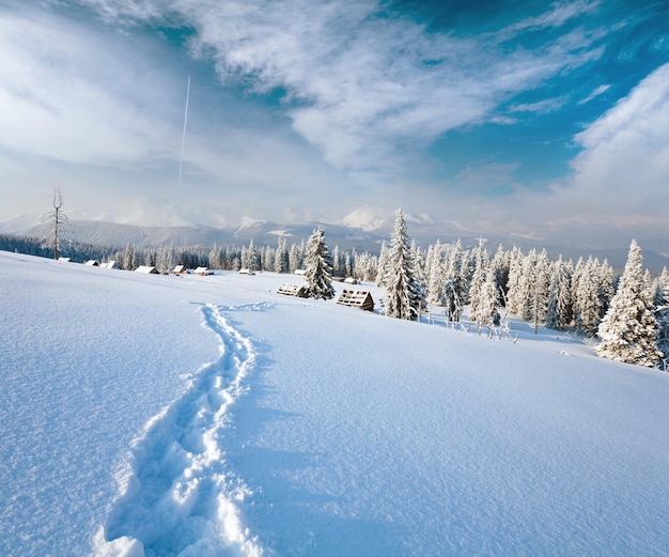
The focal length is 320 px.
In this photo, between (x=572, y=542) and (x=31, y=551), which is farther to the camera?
(x=572, y=542)

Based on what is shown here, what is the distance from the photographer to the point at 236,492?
301cm

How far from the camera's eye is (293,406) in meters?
4.91

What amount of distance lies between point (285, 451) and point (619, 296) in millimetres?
37897

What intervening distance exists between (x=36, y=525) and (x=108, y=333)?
505cm

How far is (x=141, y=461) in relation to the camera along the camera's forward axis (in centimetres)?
334

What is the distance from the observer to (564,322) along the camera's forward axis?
2333 inches

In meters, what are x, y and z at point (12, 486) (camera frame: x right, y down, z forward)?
(-2.61, 1.69, 2.58)

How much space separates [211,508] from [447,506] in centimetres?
232

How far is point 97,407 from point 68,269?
14.2 m

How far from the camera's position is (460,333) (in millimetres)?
16594

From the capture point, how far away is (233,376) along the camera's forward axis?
593cm

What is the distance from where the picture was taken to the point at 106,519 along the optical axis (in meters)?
2.49

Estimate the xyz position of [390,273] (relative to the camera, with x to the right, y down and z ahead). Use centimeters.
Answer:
(596, -57, 3378)

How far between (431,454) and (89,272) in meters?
17.5

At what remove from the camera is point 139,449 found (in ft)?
11.2

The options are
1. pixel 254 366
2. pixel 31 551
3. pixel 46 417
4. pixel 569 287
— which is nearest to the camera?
pixel 31 551

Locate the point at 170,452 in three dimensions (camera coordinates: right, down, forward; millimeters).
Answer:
(-1846, 1961, 3580)

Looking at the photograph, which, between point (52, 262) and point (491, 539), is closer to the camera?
point (491, 539)

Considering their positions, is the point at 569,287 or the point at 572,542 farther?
the point at 569,287

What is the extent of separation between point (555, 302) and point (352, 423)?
66606 millimetres

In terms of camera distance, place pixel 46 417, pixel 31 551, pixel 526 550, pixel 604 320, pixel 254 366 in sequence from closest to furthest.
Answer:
1. pixel 31 551
2. pixel 526 550
3. pixel 46 417
4. pixel 254 366
5. pixel 604 320

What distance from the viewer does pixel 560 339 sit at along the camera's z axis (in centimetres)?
4603
